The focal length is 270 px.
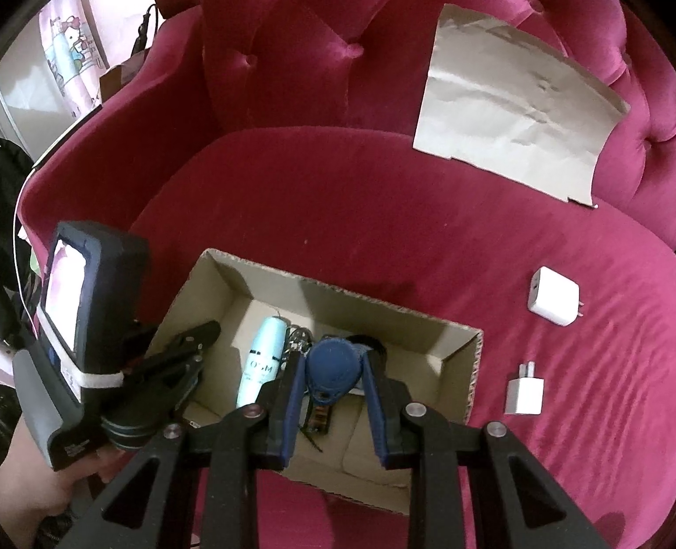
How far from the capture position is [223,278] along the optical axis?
224mm

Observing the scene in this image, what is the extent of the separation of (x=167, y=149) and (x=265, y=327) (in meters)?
0.384

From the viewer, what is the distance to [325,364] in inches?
4.50

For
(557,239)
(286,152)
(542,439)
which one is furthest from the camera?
(286,152)

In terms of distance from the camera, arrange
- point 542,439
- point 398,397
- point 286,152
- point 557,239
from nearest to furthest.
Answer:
point 398,397 < point 542,439 < point 557,239 < point 286,152

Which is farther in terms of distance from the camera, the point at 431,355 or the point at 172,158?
the point at 172,158

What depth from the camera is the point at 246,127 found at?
0.448 metres

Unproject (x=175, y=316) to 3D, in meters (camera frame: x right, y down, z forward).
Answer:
(-0.124, 0.031, 0.178)

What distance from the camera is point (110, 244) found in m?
0.081

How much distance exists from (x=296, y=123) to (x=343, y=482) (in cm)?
49.7

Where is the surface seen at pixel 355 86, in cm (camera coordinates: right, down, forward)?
(2.7, -29.2, 34.4)

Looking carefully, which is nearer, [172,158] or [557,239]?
[557,239]

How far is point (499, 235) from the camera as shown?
0.846 feet

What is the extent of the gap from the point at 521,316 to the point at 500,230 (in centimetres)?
10.2

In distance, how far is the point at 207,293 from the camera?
0.687 feet

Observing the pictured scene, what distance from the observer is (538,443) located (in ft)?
0.502

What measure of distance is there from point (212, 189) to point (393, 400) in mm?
366

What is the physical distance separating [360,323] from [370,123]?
340 millimetres

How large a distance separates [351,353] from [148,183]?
436 mm

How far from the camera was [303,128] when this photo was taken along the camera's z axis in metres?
0.407

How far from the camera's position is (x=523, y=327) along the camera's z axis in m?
0.207

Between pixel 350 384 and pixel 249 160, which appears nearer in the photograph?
pixel 350 384

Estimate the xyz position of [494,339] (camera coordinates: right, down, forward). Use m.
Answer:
(0.140, 0.056, 0.207)
